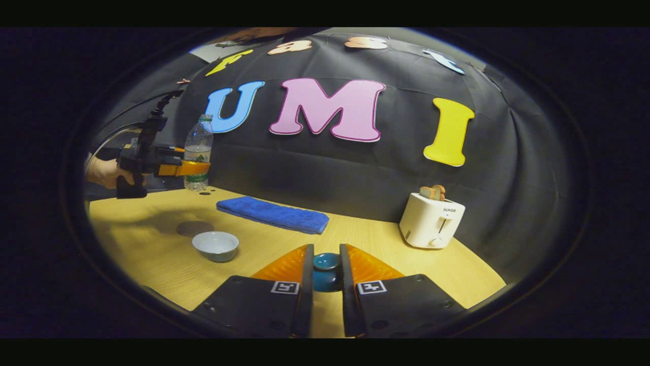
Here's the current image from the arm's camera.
In terms of distance to the camera, which is greater: the spot at [203, 268] or the teal teacup lid at [325, 264]?
The spot at [203, 268]
Depth-wise, the spot at [271, 79] or the spot at [443, 247]: which comes first?
The spot at [443, 247]
Estimate the distance between the camera and the spot at [314, 90]. In cm, please.
About 48.9 cm
The spot at [443, 247] from the teal teacup lid at [325, 264], distance in cm?
About 36.8 cm
